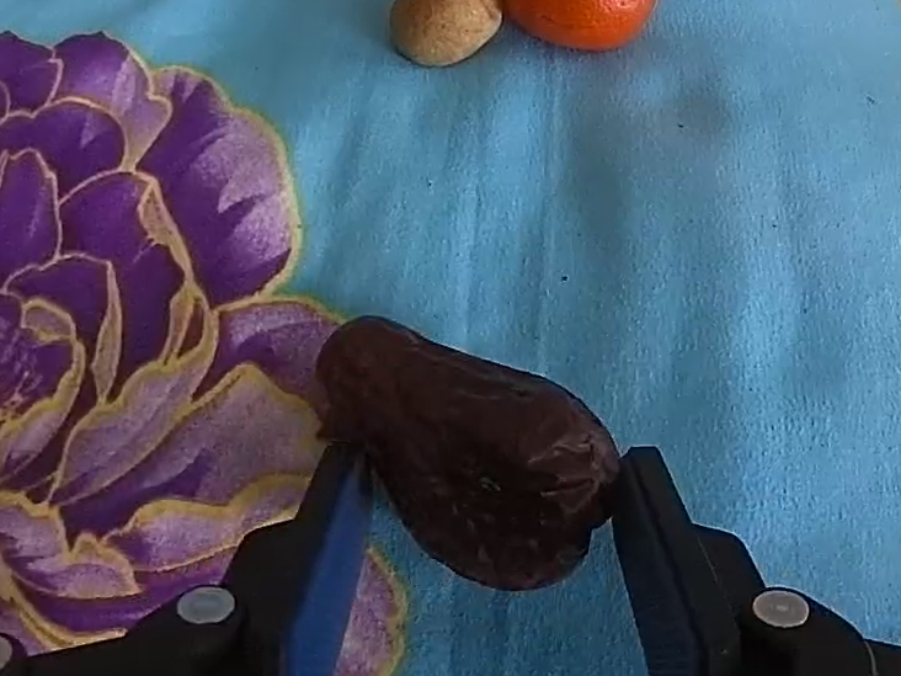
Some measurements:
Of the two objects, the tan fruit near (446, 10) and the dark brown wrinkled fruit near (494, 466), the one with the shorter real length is the tan fruit.
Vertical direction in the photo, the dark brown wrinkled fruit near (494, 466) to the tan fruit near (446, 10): up.
